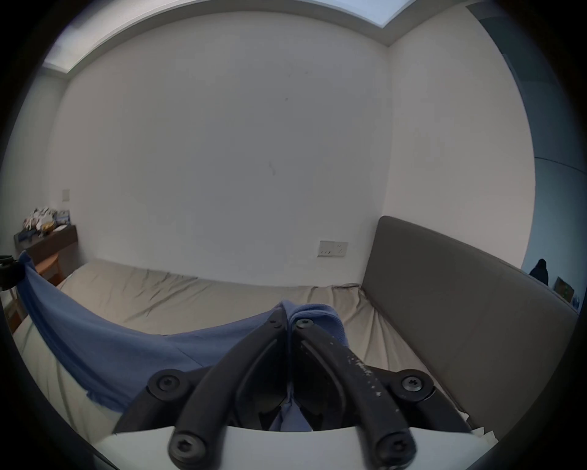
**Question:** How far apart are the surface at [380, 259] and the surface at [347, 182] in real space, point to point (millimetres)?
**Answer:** about 463 millimetres

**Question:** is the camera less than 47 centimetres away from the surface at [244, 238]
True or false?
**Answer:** false

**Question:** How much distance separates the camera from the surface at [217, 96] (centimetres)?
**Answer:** about 65 centimetres

